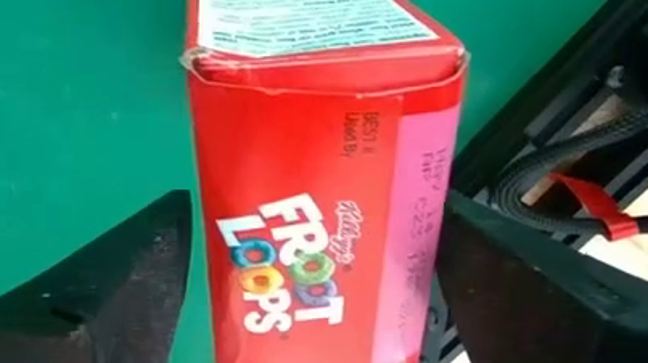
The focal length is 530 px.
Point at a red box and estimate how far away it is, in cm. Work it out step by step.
Location: (317, 156)
Endpoints: (198, 167), (449, 167)
Size in pixels = 449 − 198 = 251 px
Real size ≈ 3.9 cm
Depth = focal length × real size ÷ size in pixels = 530 × 3.9 ÷ 251 = 8.2 cm
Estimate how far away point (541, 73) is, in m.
0.198
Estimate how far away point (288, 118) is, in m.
0.076
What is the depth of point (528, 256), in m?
0.075
